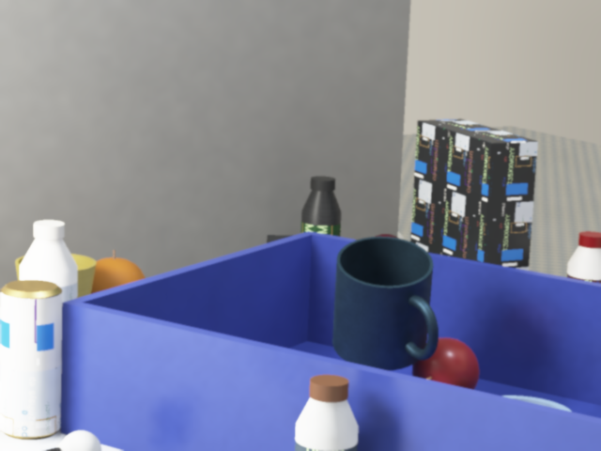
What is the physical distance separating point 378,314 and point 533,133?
633.7cm

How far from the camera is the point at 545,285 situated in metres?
1.675

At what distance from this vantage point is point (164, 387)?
1.452 meters

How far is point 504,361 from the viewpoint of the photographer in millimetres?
1712

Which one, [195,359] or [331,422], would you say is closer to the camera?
[331,422]

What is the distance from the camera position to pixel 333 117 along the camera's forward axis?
2.175 m

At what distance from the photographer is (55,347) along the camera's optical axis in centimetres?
149.6

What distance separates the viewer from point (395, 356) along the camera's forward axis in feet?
5.215

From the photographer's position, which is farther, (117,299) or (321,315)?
(321,315)

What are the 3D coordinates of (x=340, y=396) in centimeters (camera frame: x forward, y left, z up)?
(130.5, -3.0, -13.0)

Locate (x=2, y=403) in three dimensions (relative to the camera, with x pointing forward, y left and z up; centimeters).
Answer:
(150.6, 26.2, -15.6)

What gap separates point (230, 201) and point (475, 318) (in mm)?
475

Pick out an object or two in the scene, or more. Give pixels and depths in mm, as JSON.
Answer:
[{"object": "bottle", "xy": [327, 417], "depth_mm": 1302}, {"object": "mug", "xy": [384, 311], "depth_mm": 1562}]

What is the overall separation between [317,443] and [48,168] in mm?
736

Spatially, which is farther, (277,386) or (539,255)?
(539,255)

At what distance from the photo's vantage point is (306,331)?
1835 mm

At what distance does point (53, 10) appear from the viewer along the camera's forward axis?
6.234 ft

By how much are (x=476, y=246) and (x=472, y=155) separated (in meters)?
0.102
